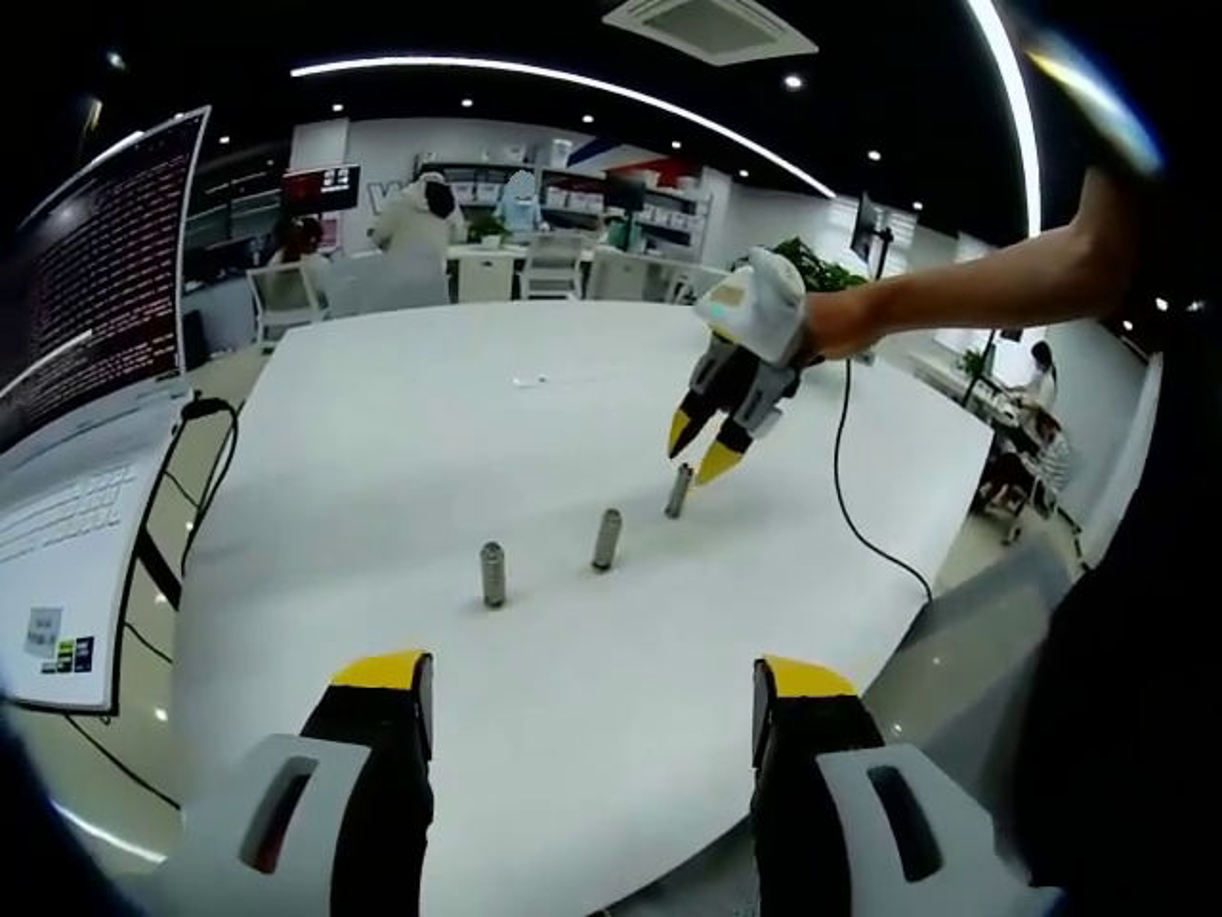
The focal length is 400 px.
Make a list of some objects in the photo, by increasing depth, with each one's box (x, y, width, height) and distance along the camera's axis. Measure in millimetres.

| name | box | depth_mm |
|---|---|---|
| silver metal cylinder | [481, 543, 25, 65] | 247 |
| silver metal cylinder | [592, 508, 30, 65] | 299 |
| silver metal cylinder | [664, 464, 29, 56] | 378 |
| green potted plant | [733, 237, 134, 55] | 737 |
| white chair | [363, 243, 88, 70] | 1100 |
| black monitor | [850, 193, 32, 74] | 1510 |
| white chair | [246, 262, 81, 88] | 1596 |
| white chair | [519, 231, 65, 69] | 2824 |
| green potted plant | [468, 212, 44, 36] | 3078 |
| black monitor | [603, 174, 42, 40] | 3618 |

